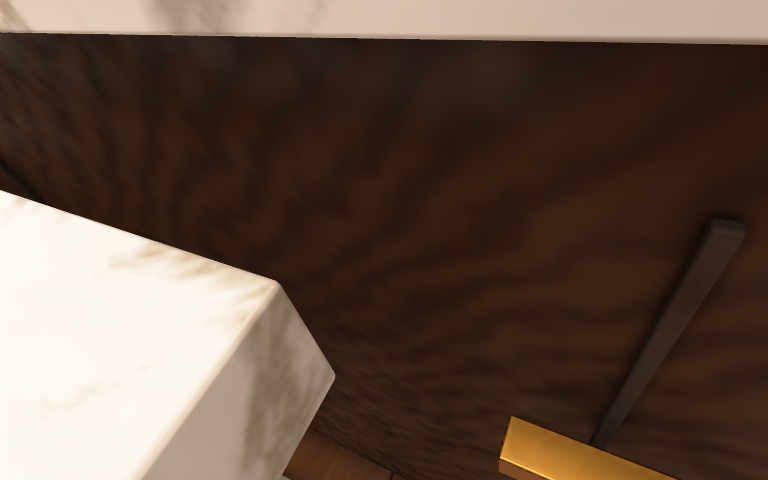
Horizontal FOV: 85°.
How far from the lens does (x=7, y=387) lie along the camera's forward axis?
0.286 ft

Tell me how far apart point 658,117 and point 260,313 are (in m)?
0.130

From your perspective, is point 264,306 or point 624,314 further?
point 624,314

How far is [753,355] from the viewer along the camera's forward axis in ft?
0.606

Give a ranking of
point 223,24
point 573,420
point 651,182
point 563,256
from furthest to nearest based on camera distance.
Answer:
point 573,420
point 563,256
point 651,182
point 223,24

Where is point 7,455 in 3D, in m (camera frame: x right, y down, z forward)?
(-0.069, 0.040, 0.077)

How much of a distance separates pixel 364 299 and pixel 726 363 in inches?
8.40

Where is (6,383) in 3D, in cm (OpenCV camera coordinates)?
(-7.9, 3.0, 8.8)

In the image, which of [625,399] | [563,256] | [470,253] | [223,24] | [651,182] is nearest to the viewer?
[223,24]

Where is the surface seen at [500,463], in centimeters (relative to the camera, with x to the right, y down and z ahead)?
(7.3, 14.0, 26.3)

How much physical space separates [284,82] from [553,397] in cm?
27.0

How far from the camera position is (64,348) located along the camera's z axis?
0.091 meters

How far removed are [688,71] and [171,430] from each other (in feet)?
0.504

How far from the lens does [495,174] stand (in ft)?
0.572

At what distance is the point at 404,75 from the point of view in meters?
0.159

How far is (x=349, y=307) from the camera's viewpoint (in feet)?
1.118

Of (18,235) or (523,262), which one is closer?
(18,235)

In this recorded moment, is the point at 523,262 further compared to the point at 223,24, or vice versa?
the point at 523,262

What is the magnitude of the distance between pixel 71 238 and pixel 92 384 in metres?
0.054

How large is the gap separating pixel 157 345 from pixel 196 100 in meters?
0.180

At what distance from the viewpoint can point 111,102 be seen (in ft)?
0.883

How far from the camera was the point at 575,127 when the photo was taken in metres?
0.144

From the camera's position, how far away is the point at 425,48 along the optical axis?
14.7 centimetres
